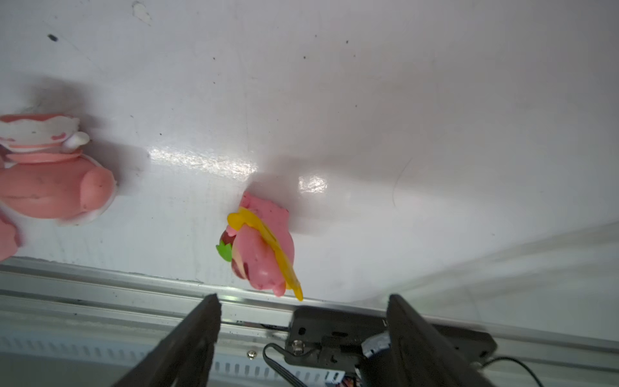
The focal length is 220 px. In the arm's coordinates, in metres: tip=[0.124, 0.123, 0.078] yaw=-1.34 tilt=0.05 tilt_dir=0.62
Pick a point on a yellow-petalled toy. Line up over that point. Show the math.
Yellow-petalled toy: at (265, 247)
Where the gripper would land: (300, 274)
Error right in the image ≈ -0.018 m
Error up in the image ≈ 0.011 m
Image right, in the arm's axes = (cos(yaw), sin(yaw)) = (cos(-1.34), sin(-1.34)) = (0.229, -0.973)
Image up, in the arm's axes = (-sin(yaw), cos(yaw)) = (0.973, 0.229)
Move = error right × image right + error up × image up = -0.018 × (0.229, -0.973) + 0.011 × (0.973, 0.229) = (0.007, 0.020) m
New position = tip + move = (0.124, 0.123) + (0.007, 0.020) = (0.131, 0.143) m
Distance to move = √(0.007² + 0.020²) = 0.021 m
Lined up already (within 0.02 m)? 0.021 ≥ 0.02, so no
